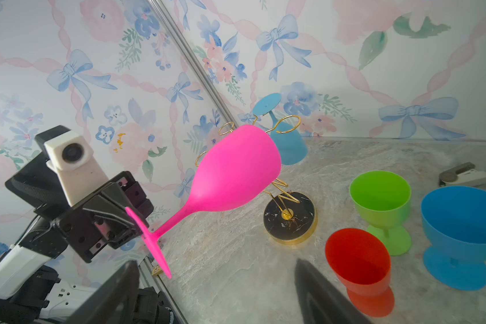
> Within the frame, could more equal-width items be lined up side by side to the left of the green cup located at (379, 190) than to its right?
Yes.
> Cutting away the image from the top down, is the red cup located at (356, 253) gone before the green cup located at (379, 190)?
No.
